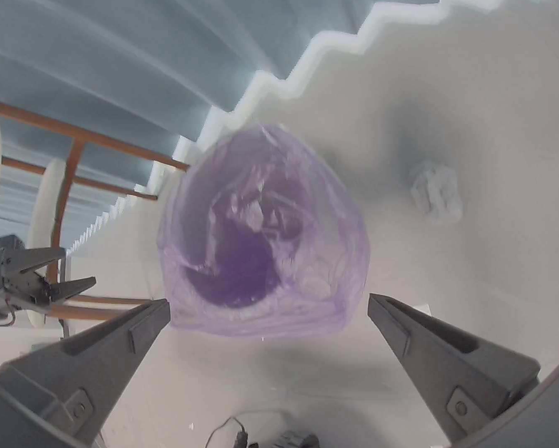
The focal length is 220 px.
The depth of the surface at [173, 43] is 37.2 cm.
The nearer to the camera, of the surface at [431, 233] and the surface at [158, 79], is the surface at [431, 233].
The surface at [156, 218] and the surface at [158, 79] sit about 54.4 cm from each other.
